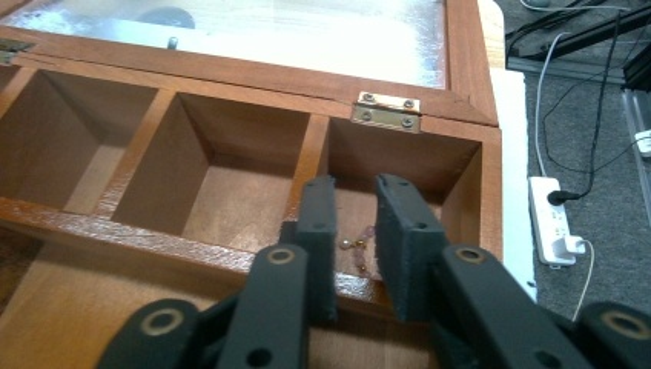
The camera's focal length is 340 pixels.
Camera distance of the wooden box seen at 166,143?
1: 8.3 in
2: 5.3 in
3: 3.3 in
2
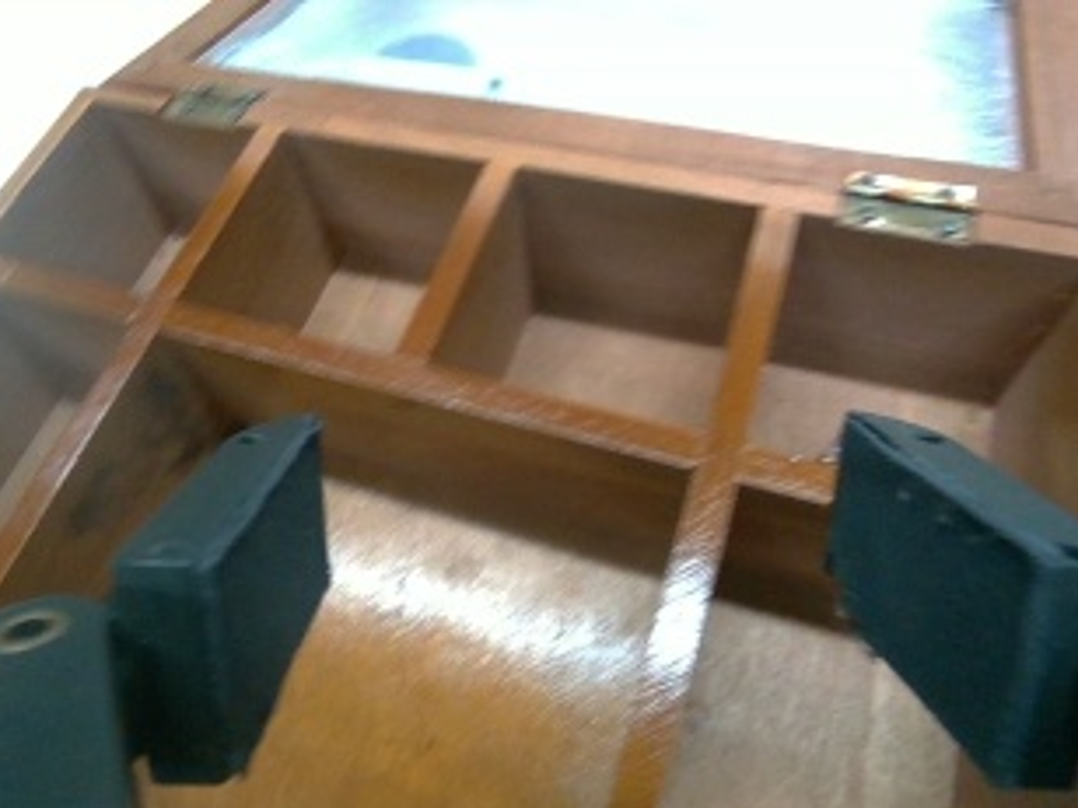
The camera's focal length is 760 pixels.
Camera distance of the little brass hinge seen at 894,204?
1: 3.4 in
2: 11.5 in
3: 21.3 in
4: 6.2 in
4
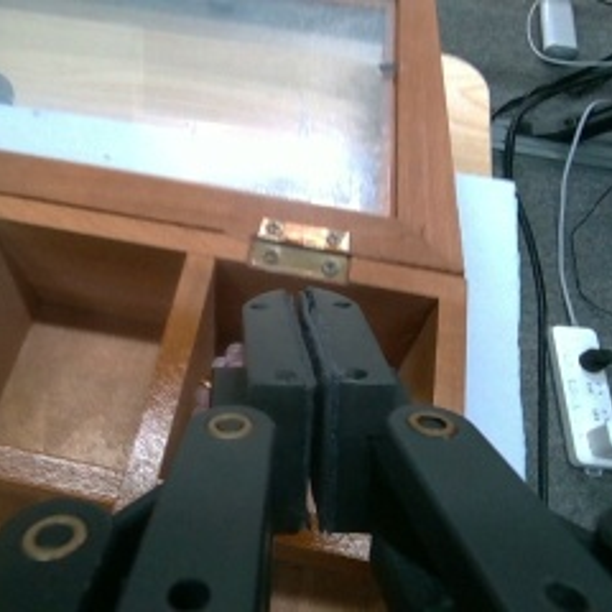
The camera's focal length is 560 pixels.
Camera distance of the little brass hinge seen at 297,248?
1: 21.2 in
2: 5.8 in
3: 8.9 in
4: 13.7 in
2
